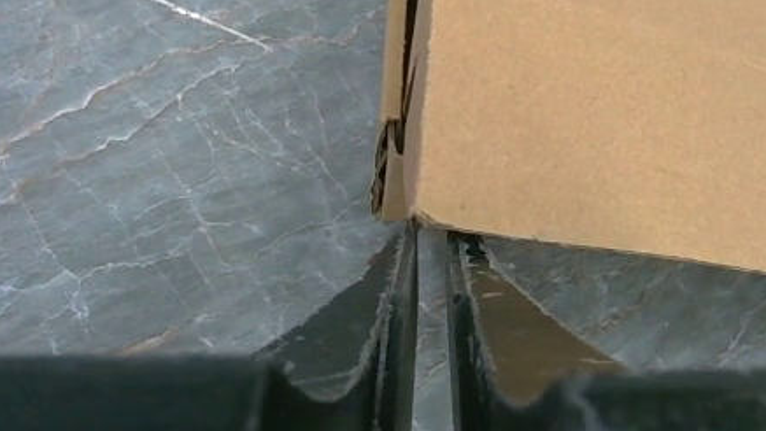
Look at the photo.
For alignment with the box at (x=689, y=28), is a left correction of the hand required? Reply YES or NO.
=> NO
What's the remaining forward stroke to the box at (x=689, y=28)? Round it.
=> around 0.06 m
